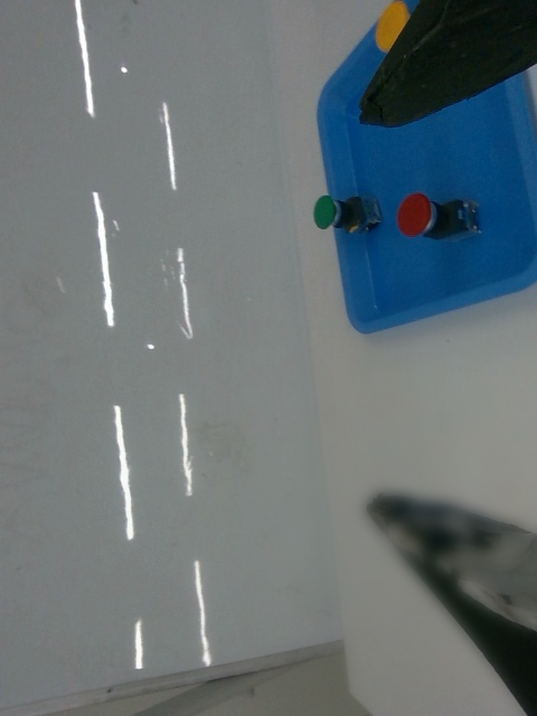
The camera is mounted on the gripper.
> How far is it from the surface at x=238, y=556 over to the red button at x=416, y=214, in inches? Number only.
21.6
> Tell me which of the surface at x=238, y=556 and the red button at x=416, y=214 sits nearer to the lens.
red button at x=416, y=214
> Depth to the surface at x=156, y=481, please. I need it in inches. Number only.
26.0
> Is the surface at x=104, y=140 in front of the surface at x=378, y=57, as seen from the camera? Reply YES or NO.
NO
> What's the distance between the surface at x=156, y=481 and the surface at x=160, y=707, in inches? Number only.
12.2
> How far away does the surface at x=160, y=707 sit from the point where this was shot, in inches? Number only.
24.6
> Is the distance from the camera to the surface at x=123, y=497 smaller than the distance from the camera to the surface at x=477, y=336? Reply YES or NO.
NO
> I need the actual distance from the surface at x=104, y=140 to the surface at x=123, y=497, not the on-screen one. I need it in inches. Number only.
21.2
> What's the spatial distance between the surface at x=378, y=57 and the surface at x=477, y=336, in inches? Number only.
13.3
